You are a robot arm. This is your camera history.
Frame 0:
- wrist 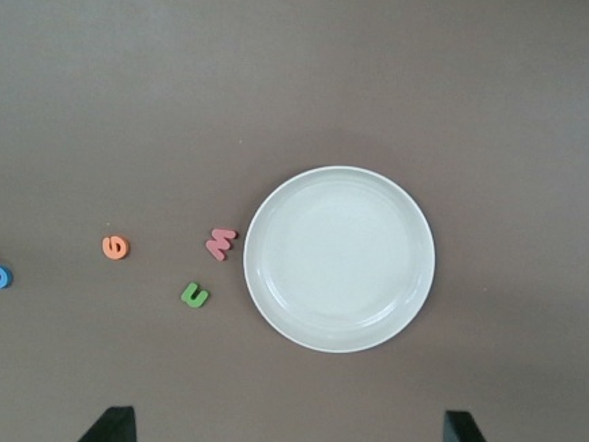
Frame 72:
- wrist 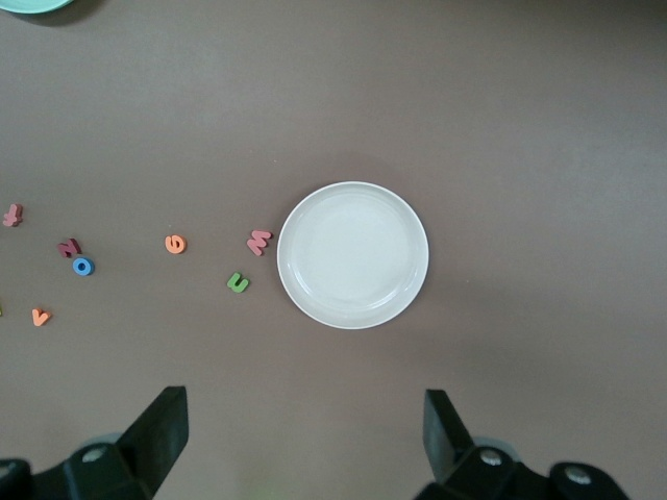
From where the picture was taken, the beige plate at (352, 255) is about 54.8 centimetres away.
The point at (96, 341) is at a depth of 59.2 centimetres.
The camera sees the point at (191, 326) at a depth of 58.3 centimetres.
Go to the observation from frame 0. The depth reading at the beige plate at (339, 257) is 55.9 centimetres.
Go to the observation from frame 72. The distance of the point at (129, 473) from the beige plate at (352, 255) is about 45.1 centimetres.
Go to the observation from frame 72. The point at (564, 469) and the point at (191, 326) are 55.4 centimetres apart.
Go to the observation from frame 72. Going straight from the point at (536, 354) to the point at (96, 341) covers 64.2 centimetres.
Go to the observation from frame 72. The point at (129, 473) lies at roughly 10.6 centimetres from the camera.
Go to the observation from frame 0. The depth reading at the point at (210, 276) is 58.0 centimetres.
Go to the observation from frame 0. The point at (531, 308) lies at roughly 55.3 centimetres from the camera.
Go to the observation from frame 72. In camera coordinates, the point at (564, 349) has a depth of 57.1 centimetres.
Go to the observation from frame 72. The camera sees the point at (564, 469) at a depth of 9.9 centimetres.
